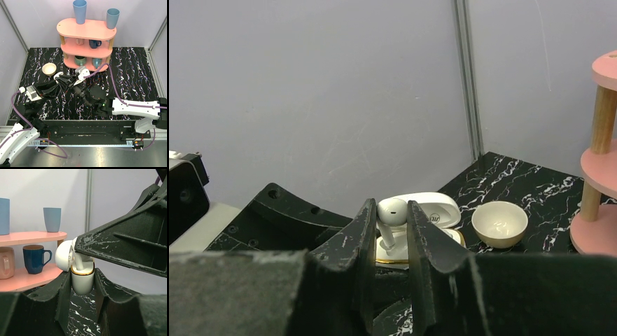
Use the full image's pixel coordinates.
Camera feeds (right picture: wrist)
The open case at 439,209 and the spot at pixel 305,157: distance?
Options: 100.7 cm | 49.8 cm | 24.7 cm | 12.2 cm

49.8 cm

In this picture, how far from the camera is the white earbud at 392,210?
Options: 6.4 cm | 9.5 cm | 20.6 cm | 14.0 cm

14.0 cm

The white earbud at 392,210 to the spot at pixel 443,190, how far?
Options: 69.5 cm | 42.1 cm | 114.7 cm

69.5 cm

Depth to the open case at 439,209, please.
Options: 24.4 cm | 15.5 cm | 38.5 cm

15.5 cm

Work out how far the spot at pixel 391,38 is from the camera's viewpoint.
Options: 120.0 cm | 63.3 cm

63.3 cm

